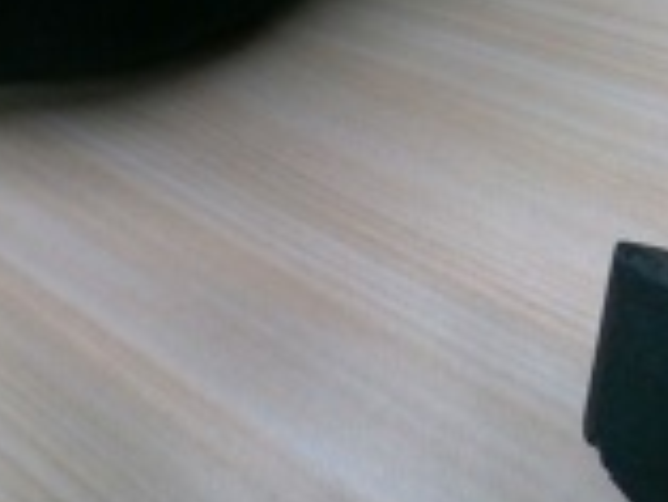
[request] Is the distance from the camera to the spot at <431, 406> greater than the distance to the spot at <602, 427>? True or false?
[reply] True
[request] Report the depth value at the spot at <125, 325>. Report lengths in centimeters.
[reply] 15.6 centimeters
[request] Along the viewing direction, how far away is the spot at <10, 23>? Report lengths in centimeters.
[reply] 15.5 centimeters
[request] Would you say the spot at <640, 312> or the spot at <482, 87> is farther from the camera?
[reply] The spot at <482, 87>
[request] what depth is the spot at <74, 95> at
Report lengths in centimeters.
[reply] 19.3 centimeters
